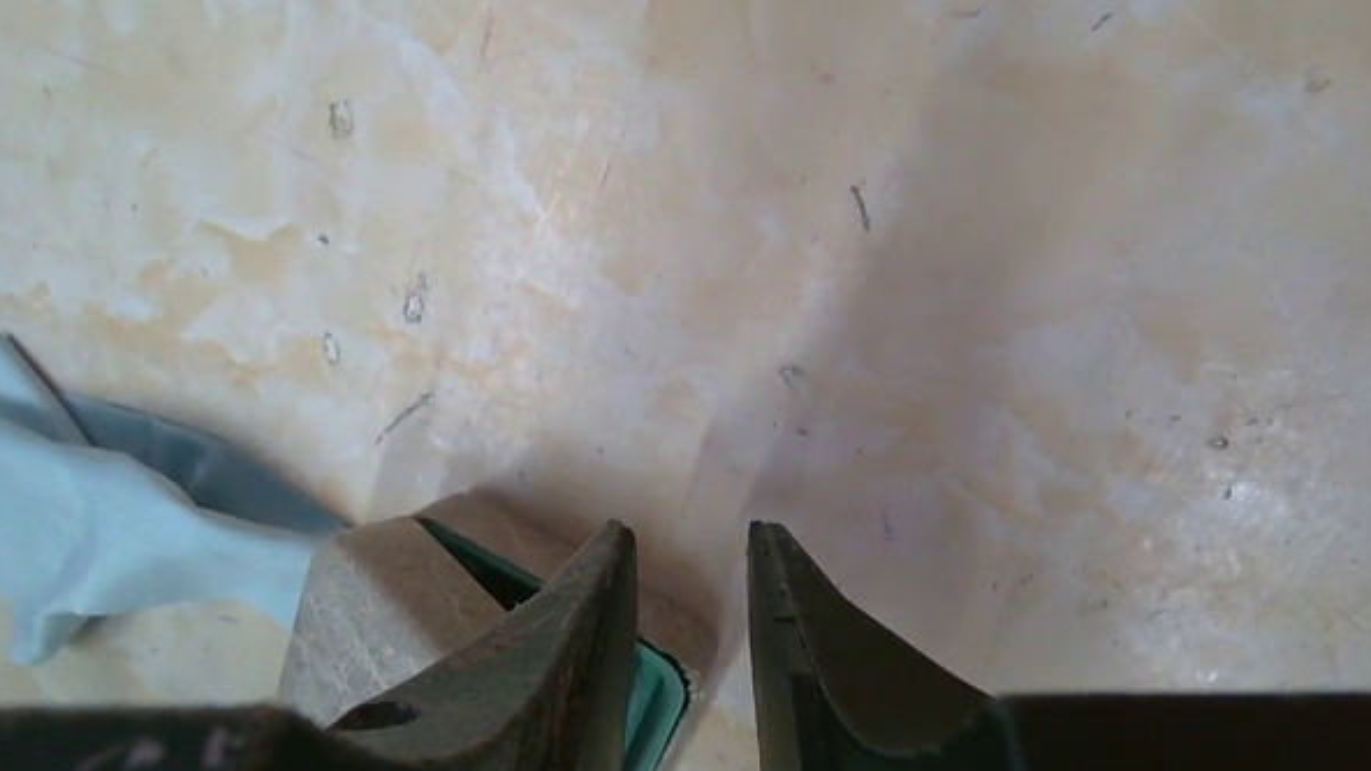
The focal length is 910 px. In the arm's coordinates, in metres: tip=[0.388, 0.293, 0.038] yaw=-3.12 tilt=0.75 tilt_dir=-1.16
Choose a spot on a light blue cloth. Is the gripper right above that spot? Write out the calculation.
Light blue cloth: pixel (112, 510)
Going straight down, the gripper lands at: (734, 503)
Gap right in the image ≈ -0.132 m
Gap up in the image ≈ -0.009 m
Image right, in the arm's axes = (cos(yaw), sin(yaw)) = (cos(-3.12), sin(-3.12)) = (-1.000, -0.022)
Image up, in the arm's axes = (-sin(yaw), cos(yaw)) = (0.022, -1.000)
Move = gap right · image right + gap up · image up = -0.132 · (-1.000, -0.022) + (-0.009) · (0.022, -1.000) = (0.132, 0.012) m
Target = tip + move = (0.388, 0.293) + (0.132, 0.012) = (0.520, 0.305) m
Length of the move = √(0.132² + 0.012²) = 0.133 m
Lined up (within 0.02 m)? 0.133 ≥ 0.02, so no
